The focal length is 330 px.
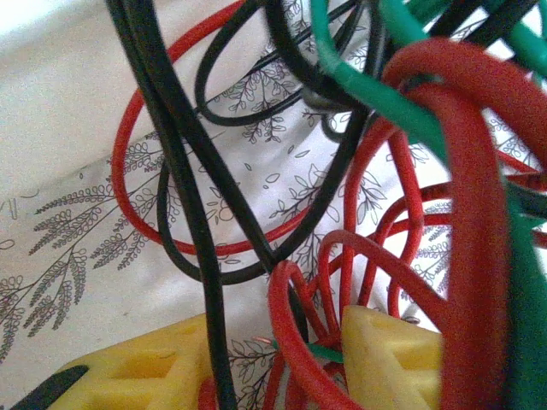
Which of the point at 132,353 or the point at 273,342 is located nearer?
the point at 132,353

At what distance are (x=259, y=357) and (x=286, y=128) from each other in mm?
78

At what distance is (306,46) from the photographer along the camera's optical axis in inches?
5.20

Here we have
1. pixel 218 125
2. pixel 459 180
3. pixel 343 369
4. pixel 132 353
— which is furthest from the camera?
pixel 218 125

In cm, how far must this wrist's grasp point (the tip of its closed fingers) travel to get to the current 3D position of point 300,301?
0.9

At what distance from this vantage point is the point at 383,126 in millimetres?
69

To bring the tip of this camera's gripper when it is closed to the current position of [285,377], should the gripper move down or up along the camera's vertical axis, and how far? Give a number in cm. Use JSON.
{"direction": "down", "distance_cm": 1.7}

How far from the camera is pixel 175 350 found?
7.1cm

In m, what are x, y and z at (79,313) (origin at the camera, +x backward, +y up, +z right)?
(-0.103, -0.034, -0.062)

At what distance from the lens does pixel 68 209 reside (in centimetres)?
11.2

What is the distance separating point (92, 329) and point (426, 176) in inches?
4.80

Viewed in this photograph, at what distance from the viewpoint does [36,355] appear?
10.0 cm

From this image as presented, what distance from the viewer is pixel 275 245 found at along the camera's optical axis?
0.110 metres

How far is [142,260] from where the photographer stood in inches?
4.27

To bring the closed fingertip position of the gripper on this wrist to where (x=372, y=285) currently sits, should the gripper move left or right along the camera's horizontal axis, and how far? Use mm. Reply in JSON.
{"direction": "right", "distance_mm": 29}

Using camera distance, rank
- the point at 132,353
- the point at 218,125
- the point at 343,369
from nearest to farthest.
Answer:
the point at 132,353 < the point at 343,369 < the point at 218,125

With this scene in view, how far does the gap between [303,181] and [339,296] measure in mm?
40

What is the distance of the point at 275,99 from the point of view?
125 mm

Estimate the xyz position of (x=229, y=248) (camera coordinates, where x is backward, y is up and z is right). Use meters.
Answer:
(-0.109, -0.014, -0.015)

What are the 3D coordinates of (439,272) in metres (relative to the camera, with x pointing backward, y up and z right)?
(-0.109, -0.022, 0.054)

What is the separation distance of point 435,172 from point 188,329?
97 mm

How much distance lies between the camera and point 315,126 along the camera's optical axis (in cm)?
12.3

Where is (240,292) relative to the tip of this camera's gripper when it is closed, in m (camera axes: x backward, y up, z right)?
(-0.013, 0.007, -0.013)

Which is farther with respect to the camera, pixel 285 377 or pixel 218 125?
pixel 218 125

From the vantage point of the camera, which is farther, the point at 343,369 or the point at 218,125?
the point at 218,125
